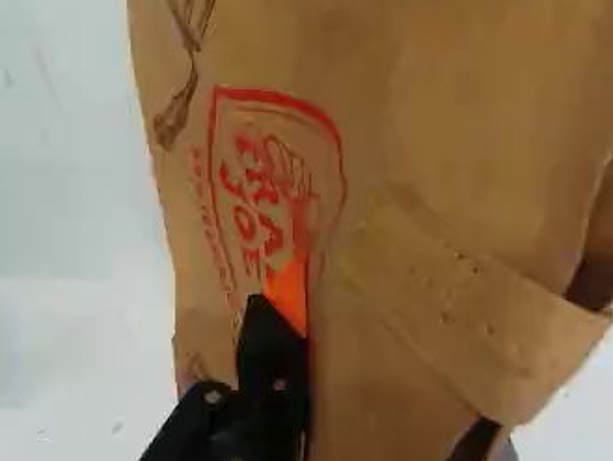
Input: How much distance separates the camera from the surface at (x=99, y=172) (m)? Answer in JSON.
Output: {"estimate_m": 0.375}
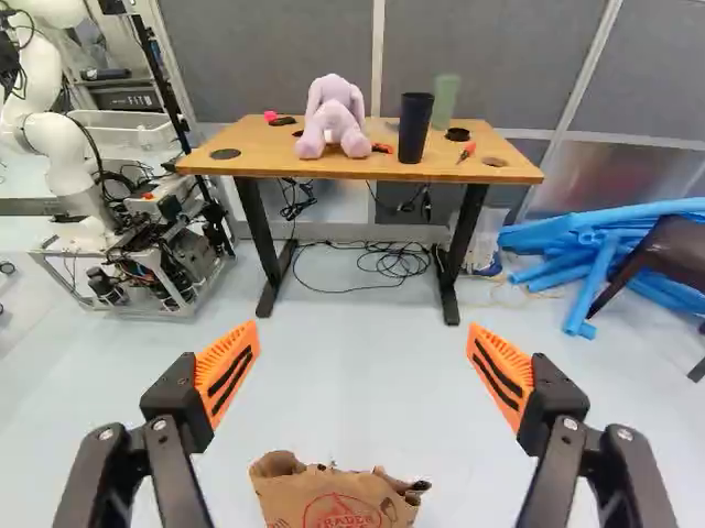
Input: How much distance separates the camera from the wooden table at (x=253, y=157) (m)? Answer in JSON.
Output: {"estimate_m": 0.735}
